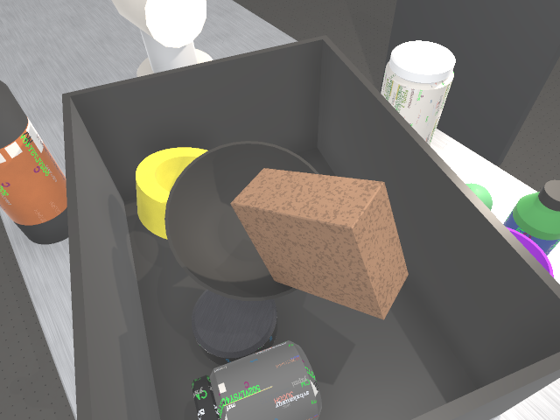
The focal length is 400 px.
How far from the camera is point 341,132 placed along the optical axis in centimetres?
49.8

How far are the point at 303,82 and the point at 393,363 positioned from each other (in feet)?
1.116

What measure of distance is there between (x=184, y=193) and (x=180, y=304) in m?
0.135

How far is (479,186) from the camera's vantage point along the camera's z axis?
1.568 feet

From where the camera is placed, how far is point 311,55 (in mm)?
480

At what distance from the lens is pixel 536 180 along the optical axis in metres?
1.643

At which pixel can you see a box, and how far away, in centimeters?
(325, 236), 26.0 centimeters

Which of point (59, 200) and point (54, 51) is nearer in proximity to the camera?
point (59, 200)

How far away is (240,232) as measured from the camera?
40.5cm

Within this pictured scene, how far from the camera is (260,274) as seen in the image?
1.267 feet

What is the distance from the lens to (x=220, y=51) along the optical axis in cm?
79.1

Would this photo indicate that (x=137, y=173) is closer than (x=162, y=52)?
Yes

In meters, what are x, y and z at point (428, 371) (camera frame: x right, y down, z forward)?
(0.144, 0.156, 0.389)

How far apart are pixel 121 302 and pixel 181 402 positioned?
4.42 inches

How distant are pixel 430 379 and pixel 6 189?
0.474 m

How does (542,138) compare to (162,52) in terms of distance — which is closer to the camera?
(162,52)

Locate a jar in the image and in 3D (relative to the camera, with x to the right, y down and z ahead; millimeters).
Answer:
(419, 83), at (163, -148, 470)

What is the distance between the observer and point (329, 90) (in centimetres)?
49.5

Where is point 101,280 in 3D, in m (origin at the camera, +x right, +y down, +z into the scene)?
(-0.142, 0.056, 0.317)
